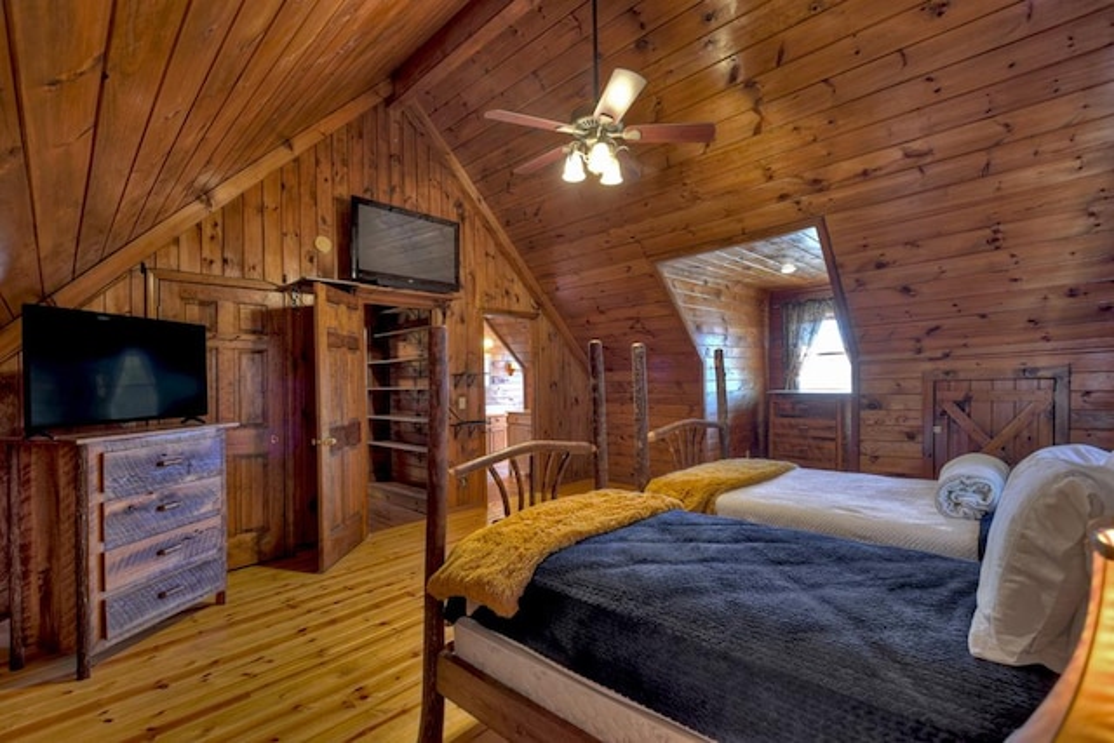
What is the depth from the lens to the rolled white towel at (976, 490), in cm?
229.5
